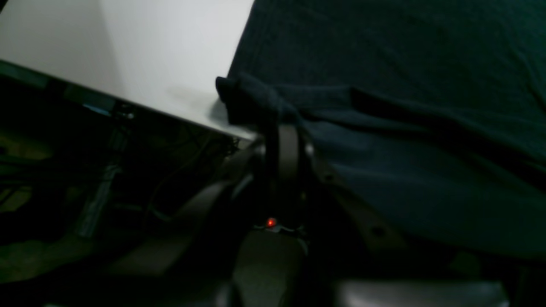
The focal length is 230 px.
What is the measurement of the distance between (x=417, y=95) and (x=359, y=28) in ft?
0.28

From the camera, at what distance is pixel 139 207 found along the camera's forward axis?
33.80 inches

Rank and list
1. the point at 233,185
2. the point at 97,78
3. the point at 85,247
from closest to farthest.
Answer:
the point at 233,185 < the point at 97,78 < the point at 85,247

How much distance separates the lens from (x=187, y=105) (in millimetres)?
196

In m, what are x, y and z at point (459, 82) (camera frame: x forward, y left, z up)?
(0.214, -0.170, 0.068)

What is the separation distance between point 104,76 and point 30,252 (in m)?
1.07

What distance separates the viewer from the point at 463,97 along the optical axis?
0.691 feet

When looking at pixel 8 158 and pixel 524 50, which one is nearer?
pixel 524 50

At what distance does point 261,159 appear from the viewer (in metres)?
0.10

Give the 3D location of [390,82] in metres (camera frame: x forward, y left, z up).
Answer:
(0.211, -0.104, 0.067)

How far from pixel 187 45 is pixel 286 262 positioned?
872 millimetres

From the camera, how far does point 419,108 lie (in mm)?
180

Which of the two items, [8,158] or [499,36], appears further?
[8,158]

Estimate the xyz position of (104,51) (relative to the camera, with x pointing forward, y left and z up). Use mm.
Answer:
(199, 150, 90)

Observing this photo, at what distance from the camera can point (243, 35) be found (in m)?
0.21

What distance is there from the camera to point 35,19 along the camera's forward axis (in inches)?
7.86

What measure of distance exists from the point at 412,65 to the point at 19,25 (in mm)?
356

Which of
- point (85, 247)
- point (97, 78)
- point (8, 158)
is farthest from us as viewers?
point (85, 247)

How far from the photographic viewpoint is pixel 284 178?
104 millimetres

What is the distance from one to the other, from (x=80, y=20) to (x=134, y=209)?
0.81 m

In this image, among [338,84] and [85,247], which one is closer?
[338,84]

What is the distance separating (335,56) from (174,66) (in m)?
0.14

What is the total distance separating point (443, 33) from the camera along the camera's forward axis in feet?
0.74
